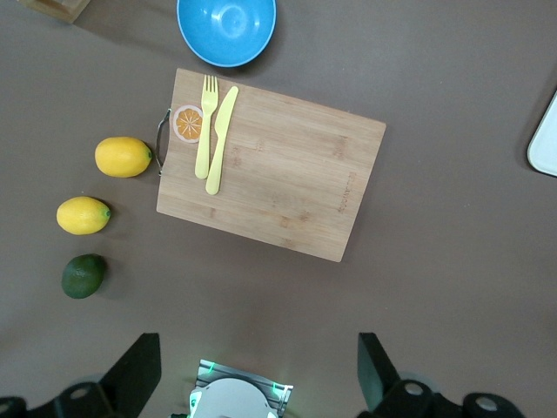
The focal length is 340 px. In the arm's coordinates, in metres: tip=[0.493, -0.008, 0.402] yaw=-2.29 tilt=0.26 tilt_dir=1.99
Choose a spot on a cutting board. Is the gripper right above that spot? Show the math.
Cutting board: pixel (300, 157)
Where the gripper would land: (301, 172)
Error right in the image ~ -0.002 m
Error up in the image ~ 0.025 m
Image right, in the arm's axes = (cos(yaw), sin(yaw)) = (cos(-2.29), sin(-2.29)) = (-0.659, -0.752)
Image up, in the arm's axes = (-sin(yaw), cos(yaw)) = (0.752, -0.659)
Move = error right * image right + error up * image up = -0.002 * (-0.659, -0.752) + 0.025 * (0.752, -0.659) = (0.020, -0.015) m
New position = tip + move = (0.493, -0.008) + (0.020, -0.015) = (0.513, -0.023) m
Length of the move = sqrt(0.020**2 + (-0.015)**2) = 0.025 m
Lined up (within 0.02 m)? 0.025 >= 0.02, so no
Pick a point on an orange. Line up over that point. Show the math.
Orange: pixel (188, 117)
Where the gripper would land: (301, 172)
Error right in the image ~ -0.178 m
Error up in the image ~ 0.089 m
Image right, in the arm's axes = (cos(yaw), sin(yaw)) = (cos(-2.29), sin(-2.29)) = (-0.659, -0.752)
Image up, in the arm's axes = (-sin(yaw), cos(yaw)) = (0.752, -0.659)
Move = error right * image right + error up * image up = -0.178 * (-0.659, -0.752) + 0.089 * (0.752, -0.659) = (0.184, 0.075) m
New position = tip + move = (0.493, -0.008) + (0.184, 0.075) = (0.677, 0.067) m
Length of the move = sqrt(0.184**2 + 0.075**2) = 0.199 m
Lined up before moving (within 0.02 m)? 0.199 >= 0.02, so no
